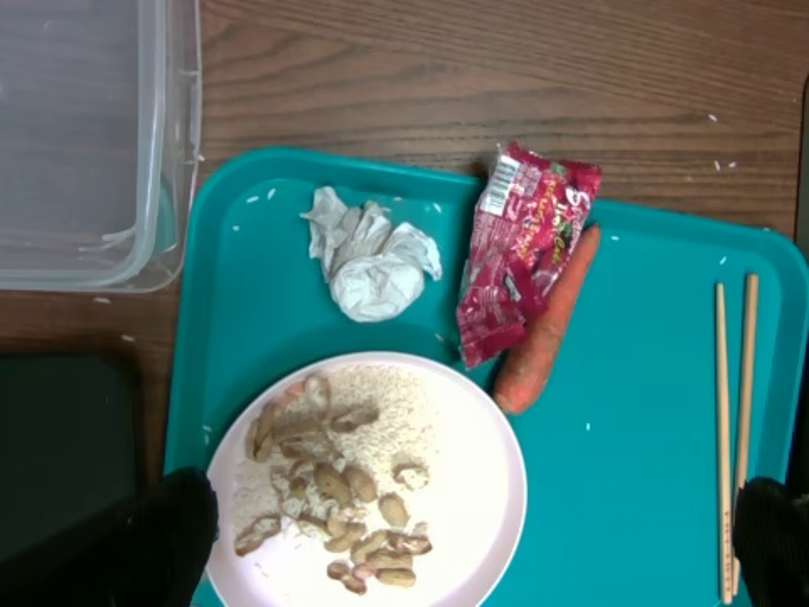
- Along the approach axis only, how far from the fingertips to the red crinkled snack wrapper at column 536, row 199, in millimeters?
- roughly 241 millimeters
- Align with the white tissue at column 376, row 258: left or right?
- left
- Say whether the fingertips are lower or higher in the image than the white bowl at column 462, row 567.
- higher
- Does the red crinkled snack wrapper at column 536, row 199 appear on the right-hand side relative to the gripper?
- yes
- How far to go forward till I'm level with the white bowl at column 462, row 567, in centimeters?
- roughly 16.6 centimeters
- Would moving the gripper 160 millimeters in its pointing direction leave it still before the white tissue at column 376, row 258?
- yes
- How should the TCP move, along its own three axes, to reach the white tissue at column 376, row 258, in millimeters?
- 54 millimeters to the left / 36 millimeters down / 207 millimeters forward
